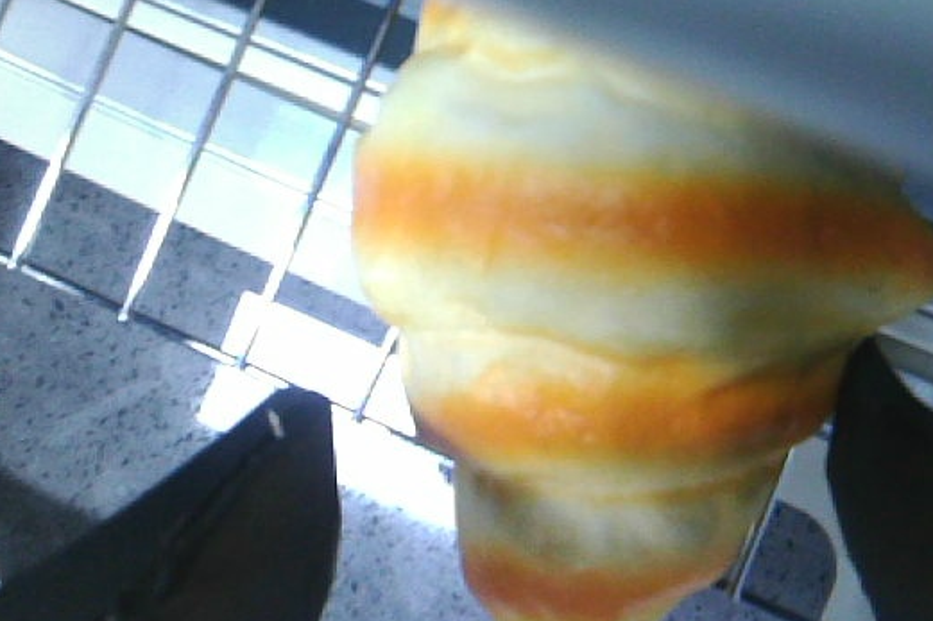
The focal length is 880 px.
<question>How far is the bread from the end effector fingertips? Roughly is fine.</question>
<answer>My estimate: 25 millimetres.</answer>
